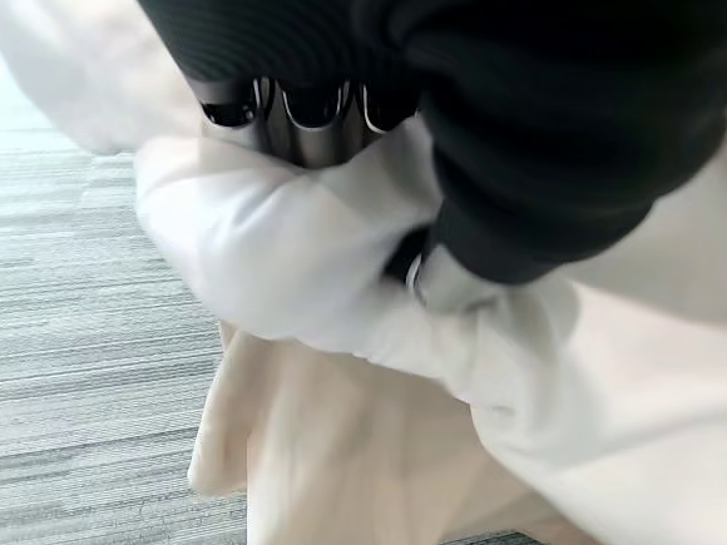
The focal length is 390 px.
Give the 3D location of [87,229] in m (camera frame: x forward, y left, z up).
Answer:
(0.916, 0.617, 0.094)

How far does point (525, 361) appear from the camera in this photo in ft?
0.411

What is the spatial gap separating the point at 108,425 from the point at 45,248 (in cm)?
44.1

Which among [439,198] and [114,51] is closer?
[439,198]

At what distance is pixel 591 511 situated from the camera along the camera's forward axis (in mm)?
137

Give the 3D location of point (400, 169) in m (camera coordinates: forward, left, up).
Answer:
(0.101, -0.009, 0.026)

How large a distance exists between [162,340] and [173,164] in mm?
746

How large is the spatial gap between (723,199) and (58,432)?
867 mm

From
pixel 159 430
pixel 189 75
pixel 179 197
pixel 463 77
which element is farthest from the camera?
pixel 159 430

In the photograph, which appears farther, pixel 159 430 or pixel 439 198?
pixel 159 430

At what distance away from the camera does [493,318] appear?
127 millimetres

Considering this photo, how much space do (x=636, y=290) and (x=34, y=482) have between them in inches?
32.89

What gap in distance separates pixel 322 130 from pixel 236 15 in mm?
46

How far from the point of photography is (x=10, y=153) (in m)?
1.023

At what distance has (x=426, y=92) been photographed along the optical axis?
0.215 ft

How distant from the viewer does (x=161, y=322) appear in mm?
799

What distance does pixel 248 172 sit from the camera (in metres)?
0.113

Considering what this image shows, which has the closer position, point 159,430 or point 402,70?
point 402,70

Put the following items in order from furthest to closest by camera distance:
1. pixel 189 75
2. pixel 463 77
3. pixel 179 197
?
pixel 179 197 → pixel 189 75 → pixel 463 77

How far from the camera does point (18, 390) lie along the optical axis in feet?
2.268

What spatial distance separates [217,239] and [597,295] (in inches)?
4.66

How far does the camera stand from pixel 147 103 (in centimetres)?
15.2

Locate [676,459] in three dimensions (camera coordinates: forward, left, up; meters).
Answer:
(0.119, -0.101, -0.060)
